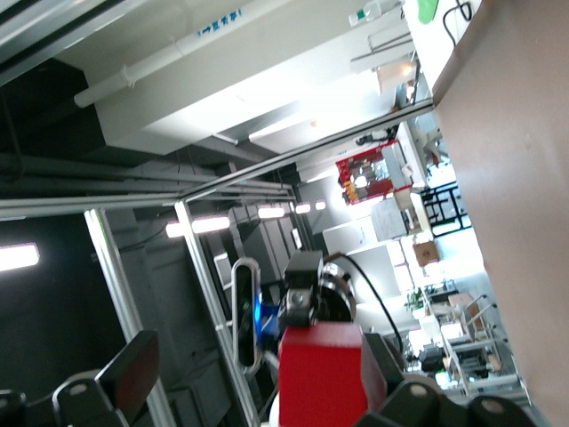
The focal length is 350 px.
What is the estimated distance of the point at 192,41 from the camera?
9.223ft

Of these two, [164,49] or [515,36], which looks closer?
[515,36]

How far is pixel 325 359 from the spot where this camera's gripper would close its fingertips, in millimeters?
87

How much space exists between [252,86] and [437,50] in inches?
87.46

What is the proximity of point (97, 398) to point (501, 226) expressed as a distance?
109.6cm

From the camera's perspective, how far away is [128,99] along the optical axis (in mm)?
3179

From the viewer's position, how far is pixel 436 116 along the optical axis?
132.4 centimetres

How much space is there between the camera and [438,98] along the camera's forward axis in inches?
47.14

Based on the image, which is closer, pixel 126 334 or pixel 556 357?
pixel 556 357

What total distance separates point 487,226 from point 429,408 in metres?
1.19

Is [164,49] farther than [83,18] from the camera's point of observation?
Yes

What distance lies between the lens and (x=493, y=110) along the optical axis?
771 mm

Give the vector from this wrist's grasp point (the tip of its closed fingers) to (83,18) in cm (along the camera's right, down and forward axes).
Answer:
(-17.0, -23.5, 13.9)

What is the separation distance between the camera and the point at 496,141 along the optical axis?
2.673 feet

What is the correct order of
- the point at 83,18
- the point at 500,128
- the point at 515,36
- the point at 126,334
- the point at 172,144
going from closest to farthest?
1. the point at 83,18
2. the point at 515,36
3. the point at 500,128
4. the point at 126,334
5. the point at 172,144

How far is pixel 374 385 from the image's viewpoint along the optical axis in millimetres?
126

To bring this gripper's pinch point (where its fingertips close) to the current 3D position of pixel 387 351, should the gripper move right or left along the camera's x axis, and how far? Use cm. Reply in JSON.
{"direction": "right", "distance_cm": 4.8}

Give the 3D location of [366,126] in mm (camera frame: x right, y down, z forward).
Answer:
(313, -347, 1350)

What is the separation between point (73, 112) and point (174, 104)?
3.371 ft

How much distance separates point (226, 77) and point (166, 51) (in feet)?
1.80

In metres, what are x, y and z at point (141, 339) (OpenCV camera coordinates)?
(-0.058, 0.050, 0.137)

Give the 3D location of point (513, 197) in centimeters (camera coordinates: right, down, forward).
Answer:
(54.1, -4.1, 81.5)

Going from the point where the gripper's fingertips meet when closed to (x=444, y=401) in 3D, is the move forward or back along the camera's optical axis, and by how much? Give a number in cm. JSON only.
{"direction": "back", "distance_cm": 6.1}

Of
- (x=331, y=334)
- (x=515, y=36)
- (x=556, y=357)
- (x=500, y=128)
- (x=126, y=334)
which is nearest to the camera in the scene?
(x=331, y=334)

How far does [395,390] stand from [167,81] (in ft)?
11.09

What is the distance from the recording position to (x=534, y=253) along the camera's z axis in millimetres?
792

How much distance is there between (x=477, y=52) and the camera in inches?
29.90
